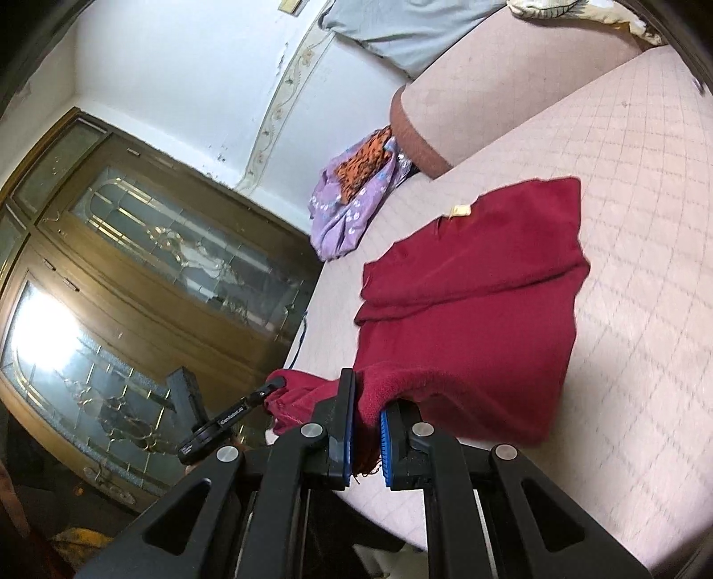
Operator: Would you say pixel x=252, y=238 or pixel x=439, y=307 is farther from the camera?
Options: pixel x=252, y=238 | pixel x=439, y=307
Robot: pixel x=252, y=238
Operator: Tell me the distance from the viewpoint to pixel x=319, y=156.
Options: 23.6 in | 40.8 in
Robot: 40.8 in
Operator: What's the difference between how far pixel x=247, y=83 is and how far pixel x=444, y=261 is from the camera?
Options: 14.6 in | 3.8 in | 7.5 in
Robot: 14.6 in
Operator: distance from camera to pixel x=277, y=379?
Options: 3.0 in | 6.5 in | 14.1 in | 1.4 in
Robot: 14.1 in
Operator: i need the depth for pixel x=417, y=531
Options: 1.1 in | 4.2 in | 8.2 in | 2.2 in
Robot: 8.2 in
Operator: How far does pixel x=247, y=83 sit from pixel x=252, y=238?
Options: 46.3 in | 29.2 in
Robot: 29.2 in
Operator: Estimate, in the real 3D scene, the distance from pixel x=277, y=379 to pixel x=417, y=531.
Options: 10.4 in | 16.8 in
Robot: 10.4 in
Operator: Estimate the real-world distance between pixel x=439, y=307 and pixel x=319, y=156.
Options: 115.3 in | 66.3 in | 38.1 in
Robot: 38.1 in
